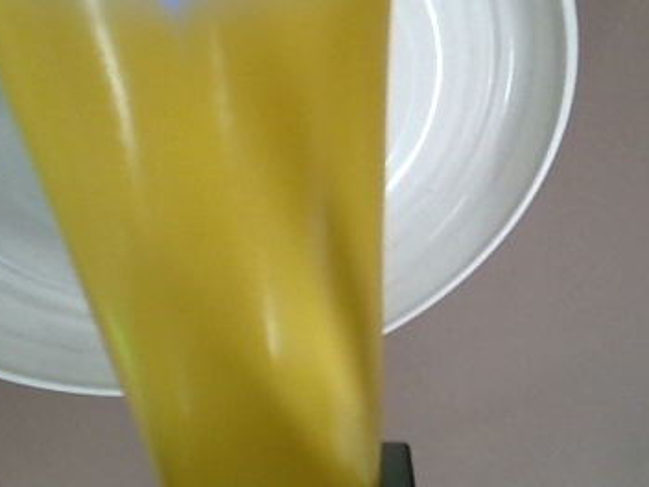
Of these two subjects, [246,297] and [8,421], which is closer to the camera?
[246,297]

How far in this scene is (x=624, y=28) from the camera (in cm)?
22.2

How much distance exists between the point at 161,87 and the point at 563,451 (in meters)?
0.468

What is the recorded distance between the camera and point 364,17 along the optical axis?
142 mm

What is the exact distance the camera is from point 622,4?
21.4 cm

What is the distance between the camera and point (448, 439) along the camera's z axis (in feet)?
1.342

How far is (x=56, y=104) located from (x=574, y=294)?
300 mm

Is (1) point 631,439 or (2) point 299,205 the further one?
(1) point 631,439

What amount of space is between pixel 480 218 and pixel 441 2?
3.04 inches

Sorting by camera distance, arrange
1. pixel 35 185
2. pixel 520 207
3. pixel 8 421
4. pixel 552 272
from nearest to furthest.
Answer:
pixel 35 185 < pixel 520 207 < pixel 8 421 < pixel 552 272

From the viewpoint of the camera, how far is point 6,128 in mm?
185

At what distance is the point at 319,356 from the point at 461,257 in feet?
0.538

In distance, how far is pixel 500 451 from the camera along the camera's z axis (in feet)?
1.445

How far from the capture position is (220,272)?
7.5 cm

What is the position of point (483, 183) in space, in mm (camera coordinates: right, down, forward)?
(52, -19, 229)

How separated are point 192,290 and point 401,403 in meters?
0.301

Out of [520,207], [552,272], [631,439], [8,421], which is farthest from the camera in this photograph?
[631,439]

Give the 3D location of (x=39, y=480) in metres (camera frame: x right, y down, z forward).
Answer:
(-0.128, 0.107, 0.330)

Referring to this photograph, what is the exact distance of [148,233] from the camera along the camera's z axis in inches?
2.84

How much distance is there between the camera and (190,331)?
79mm

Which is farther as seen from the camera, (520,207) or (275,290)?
(520,207)

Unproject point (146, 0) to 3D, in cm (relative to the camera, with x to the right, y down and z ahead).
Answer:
(-1.6, -2.1, 6.3)

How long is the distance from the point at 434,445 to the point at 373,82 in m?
0.347
